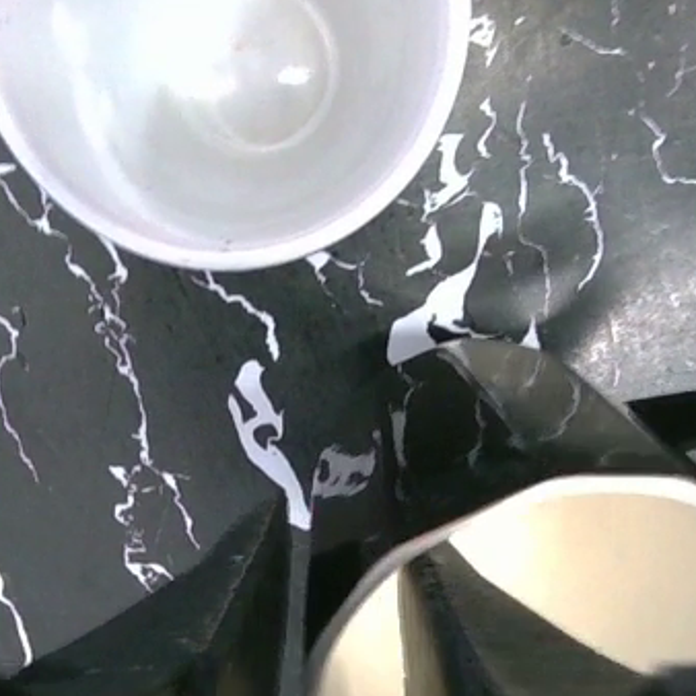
- the small white cup at x=225, y=91 ahead of fingertips along the gripper's axis: 10 centimetres
- the mug at x=604, y=538 distance (gripper tips): 5 centimetres
- left/right shift for the small white cup at x=225, y=91: left by 3 centimetres
